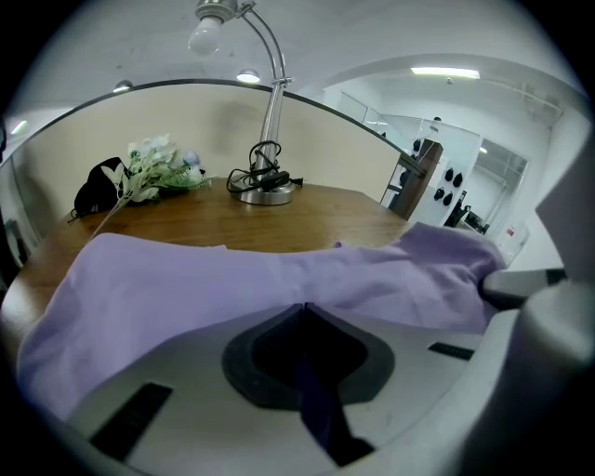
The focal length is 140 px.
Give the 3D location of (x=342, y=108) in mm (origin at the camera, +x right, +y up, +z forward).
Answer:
(935, 2873, 2419)

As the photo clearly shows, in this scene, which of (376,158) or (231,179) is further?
(376,158)

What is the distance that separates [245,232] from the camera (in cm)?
18.9

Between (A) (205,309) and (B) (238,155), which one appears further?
(B) (238,155)

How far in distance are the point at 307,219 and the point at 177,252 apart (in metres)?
0.205

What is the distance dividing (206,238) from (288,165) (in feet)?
1.145

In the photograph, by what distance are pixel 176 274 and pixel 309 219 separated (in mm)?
216

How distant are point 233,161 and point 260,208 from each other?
0.695ft

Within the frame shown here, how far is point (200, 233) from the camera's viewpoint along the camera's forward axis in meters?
0.163

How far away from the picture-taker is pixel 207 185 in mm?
275

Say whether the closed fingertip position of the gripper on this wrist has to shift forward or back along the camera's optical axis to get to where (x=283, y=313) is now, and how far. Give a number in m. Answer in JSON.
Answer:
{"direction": "back", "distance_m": 0.022}

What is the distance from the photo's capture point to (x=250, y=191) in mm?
254

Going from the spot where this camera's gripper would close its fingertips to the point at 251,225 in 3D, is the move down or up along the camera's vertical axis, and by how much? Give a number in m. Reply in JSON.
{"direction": "up", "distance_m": 0.070}

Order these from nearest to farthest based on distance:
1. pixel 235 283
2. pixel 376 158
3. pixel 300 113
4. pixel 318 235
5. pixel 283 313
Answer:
pixel 283 313
pixel 235 283
pixel 318 235
pixel 300 113
pixel 376 158

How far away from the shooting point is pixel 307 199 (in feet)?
1.143

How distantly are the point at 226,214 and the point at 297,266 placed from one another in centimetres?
15.4

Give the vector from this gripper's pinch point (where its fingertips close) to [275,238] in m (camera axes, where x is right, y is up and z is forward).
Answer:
(-0.043, 0.050, 0.084)

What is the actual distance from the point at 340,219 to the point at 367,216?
119 mm

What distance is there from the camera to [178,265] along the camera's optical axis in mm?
118

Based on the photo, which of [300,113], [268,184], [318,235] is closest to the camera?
[318,235]

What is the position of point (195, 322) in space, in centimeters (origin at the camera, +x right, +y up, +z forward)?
(-9.7, -8.0, 10.0)

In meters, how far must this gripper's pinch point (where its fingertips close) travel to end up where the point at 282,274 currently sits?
0.042

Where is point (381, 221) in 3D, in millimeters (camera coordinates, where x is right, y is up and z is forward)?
(222, 40, 353)

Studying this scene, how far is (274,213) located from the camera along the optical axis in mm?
252

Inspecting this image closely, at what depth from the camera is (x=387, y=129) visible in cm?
264.5

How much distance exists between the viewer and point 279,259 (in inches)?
5.82

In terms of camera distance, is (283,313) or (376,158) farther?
(376,158)
